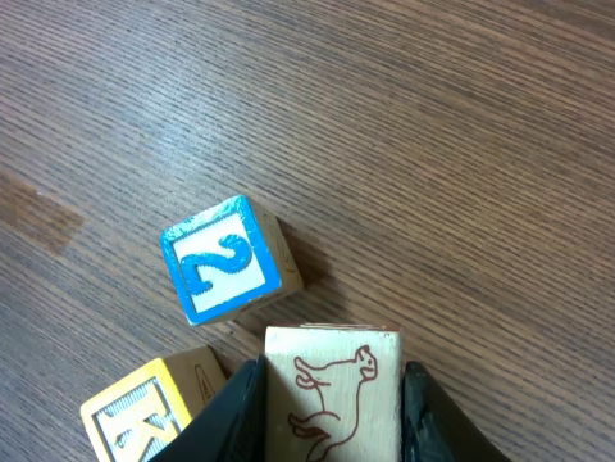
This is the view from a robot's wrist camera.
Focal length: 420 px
Find the distance between pixel (577, 249) and the camera. (Unit: centimeters) Digits only.
Answer:
12.7
Order pixel (569, 417) and pixel (417, 95) by distance to the camera: which is closest?
Answer:
pixel (569, 417)
How much distance lies between pixel (447, 223) and pixel (569, 417), point to point (centimeters)? Digits only.
Answer:
7.0
which is deeper pixel (62, 98) or pixel (477, 358)
Answer:
pixel (62, 98)
